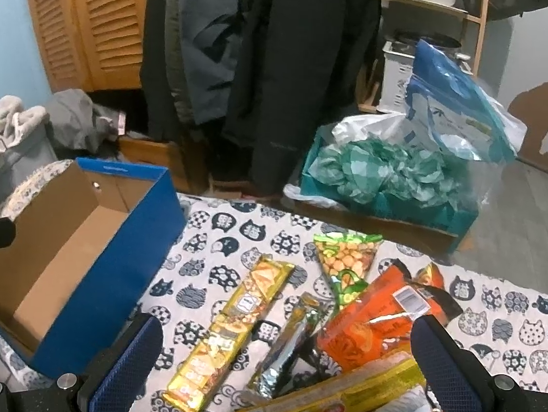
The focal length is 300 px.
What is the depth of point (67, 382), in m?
0.060
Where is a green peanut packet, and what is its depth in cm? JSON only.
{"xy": [344, 260], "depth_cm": 33.6}
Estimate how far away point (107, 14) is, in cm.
59.7
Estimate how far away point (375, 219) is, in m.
0.546
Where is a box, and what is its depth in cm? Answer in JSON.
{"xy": [71, 269], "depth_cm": 39.9}
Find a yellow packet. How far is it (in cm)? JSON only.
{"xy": [329, 406], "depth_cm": 22.1}
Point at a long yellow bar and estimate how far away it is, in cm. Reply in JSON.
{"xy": [232, 333], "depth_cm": 31.1}
